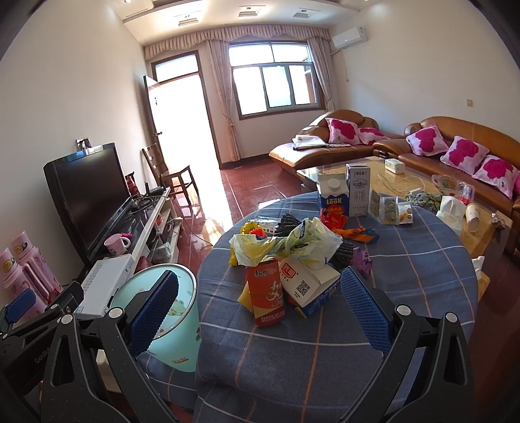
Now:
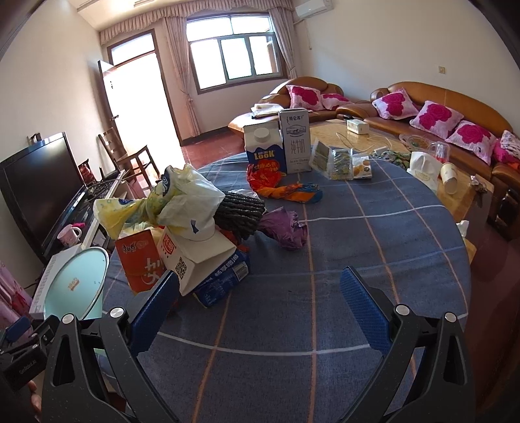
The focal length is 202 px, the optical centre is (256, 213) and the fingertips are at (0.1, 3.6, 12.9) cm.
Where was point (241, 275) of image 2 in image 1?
[331, 294]
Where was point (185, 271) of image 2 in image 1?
[307, 290]
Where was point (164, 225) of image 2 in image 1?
[297, 258]
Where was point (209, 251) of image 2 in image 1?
[325, 277]
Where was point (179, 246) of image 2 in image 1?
[303, 273]
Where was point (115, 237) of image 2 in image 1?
[255, 265]
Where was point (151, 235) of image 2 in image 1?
[278, 264]
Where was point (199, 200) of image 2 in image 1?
[330, 245]
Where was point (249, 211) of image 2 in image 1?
[347, 251]
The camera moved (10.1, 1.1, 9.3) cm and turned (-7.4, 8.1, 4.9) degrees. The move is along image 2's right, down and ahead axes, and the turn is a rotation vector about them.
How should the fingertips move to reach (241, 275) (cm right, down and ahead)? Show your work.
In image 1: (331, 294)
Lens distortion: too large to triangulate
Depth ≈ 21.7 cm
Right of the camera ≈ -1.7 cm
Down from the camera ≈ 6.9 cm
From the fingertips = (right, down, depth) − fingertips = (-1.7, 6.9, 21.7) − (0.1, 3.6, 12.9) = (-1.8, 3.3, 8.8) cm
Between the fingers? no
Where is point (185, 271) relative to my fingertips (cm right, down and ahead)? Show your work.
In image 1: (307, 290)
Lens distortion: too large to triangulate
Depth ≈ 16.6 cm
Right of the camera ≈ -6.4 cm
Down from the camera ≈ 5.1 cm
From the fingertips = (right, down, depth) − fingertips = (-6.4, 5.1, 16.6) − (0.1, 3.6, 12.9) = (-6.5, 1.5, 3.7) cm
Between the fingers? no
